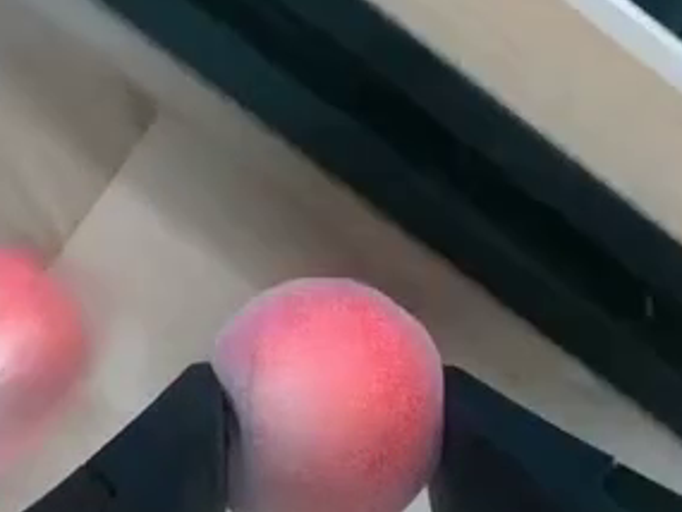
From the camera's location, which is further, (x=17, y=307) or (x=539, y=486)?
(x=17, y=307)

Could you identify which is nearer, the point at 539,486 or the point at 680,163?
the point at 539,486

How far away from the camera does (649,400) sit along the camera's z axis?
0.118m

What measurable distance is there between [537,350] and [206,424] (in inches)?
2.39

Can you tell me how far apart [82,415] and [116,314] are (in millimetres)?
19

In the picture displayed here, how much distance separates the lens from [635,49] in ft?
0.391

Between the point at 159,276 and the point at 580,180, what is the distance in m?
0.064

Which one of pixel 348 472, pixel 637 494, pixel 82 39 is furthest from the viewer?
pixel 82 39

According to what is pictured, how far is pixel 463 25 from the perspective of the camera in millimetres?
118

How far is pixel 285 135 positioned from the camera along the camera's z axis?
0.111 meters

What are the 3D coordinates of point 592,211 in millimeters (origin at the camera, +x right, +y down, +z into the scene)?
(33, -6, 105)

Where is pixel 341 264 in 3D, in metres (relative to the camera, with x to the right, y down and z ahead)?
(0.000, 0.001, 0.122)

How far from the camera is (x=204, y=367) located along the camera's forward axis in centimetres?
10.2

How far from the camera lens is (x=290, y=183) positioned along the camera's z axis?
4.72 inches

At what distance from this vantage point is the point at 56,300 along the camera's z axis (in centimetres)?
11.8

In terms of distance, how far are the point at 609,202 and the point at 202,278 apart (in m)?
0.061

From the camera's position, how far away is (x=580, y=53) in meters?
0.119

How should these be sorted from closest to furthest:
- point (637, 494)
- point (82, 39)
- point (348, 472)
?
1. point (637, 494)
2. point (348, 472)
3. point (82, 39)

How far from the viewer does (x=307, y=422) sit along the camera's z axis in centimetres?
9.1

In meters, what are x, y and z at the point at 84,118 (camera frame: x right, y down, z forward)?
(-0.040, -0.021, 0.118)

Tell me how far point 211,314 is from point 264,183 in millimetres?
23

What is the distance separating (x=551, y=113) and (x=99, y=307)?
7.7 centimetres

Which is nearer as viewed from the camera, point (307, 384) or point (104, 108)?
point (307, 384)
